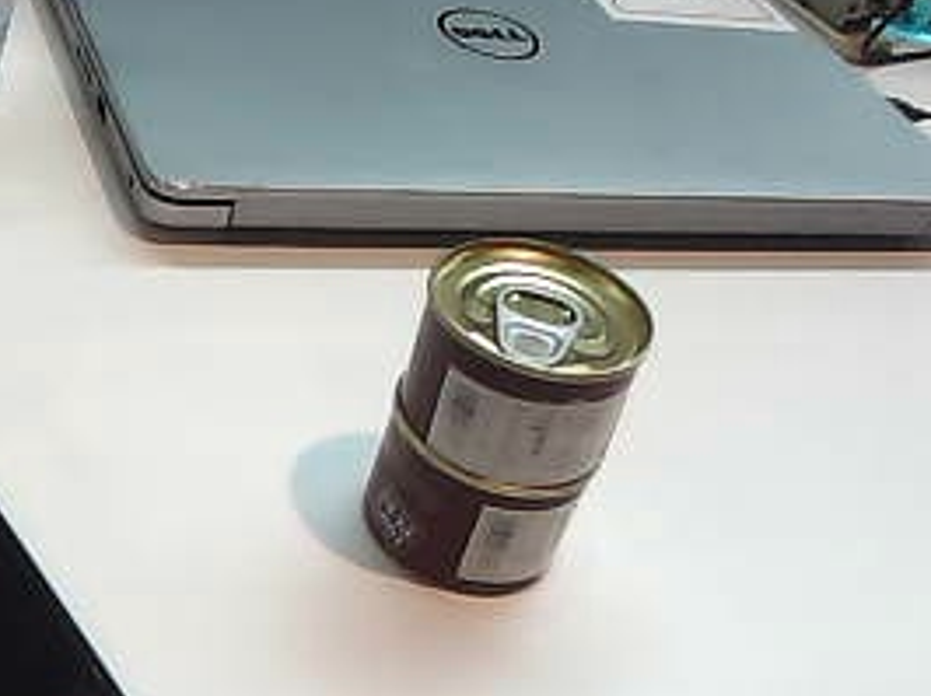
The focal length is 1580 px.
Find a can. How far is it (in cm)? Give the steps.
Pixel: (530, 334)
Edge pixels: (418, 336), (623, 392)
Apparent size = √((623 − 418)² + (392 − 336)²) = 213 px
Real size ≈ 4.9 cm
Depth = focal length × real size / apparent size = 1580 × 4.9 / 213 = 36.3 cm
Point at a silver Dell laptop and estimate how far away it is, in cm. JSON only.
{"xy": [334, 61], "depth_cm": 56.7}
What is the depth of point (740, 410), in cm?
49.0
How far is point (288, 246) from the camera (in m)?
0.51
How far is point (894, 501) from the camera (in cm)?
47.1
